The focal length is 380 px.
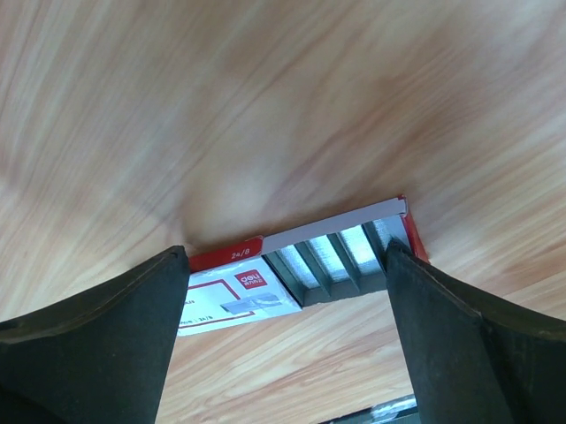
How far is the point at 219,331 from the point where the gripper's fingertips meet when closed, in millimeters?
76

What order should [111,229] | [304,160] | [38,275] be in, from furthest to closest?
[38,275]
[111,229]
[304,160]

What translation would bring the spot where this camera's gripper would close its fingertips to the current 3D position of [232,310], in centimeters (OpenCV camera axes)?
(-2.0, 2.6, 1.9)

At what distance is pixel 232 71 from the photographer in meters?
0.104

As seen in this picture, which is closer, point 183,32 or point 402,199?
point 183,32

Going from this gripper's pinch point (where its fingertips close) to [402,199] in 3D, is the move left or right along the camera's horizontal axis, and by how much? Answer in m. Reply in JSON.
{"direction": "right", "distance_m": 0.043}

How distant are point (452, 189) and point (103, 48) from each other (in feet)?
0.373

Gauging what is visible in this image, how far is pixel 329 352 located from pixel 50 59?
7.08 inches

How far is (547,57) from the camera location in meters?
0.094

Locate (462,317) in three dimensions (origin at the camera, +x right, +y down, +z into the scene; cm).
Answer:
(4.1, 2.4, 8.6)

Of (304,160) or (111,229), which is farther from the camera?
(111,229)

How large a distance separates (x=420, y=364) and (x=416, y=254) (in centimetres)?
3.8

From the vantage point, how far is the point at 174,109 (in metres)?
0.114

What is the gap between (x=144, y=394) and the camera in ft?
0.350

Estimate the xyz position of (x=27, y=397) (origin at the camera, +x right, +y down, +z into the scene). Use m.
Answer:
(-0.041, 0.030, 0.062)

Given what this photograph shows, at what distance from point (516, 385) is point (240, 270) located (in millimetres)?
101

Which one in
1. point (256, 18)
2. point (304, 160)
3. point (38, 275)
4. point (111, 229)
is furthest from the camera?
point (38, 275)

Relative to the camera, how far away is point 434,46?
0.095 m

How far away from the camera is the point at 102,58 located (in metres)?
0.105

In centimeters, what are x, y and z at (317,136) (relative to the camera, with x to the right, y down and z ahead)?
(1.0, -2.3, 11.6)

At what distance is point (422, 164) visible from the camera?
0.392 feet

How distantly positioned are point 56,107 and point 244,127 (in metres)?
0.058

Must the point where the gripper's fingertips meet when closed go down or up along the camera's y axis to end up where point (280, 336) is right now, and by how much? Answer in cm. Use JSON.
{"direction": "down", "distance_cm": 4.8}

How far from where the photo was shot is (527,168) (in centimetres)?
11.7

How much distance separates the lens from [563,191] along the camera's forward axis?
121 mm

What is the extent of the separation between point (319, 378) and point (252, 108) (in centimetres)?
18.0
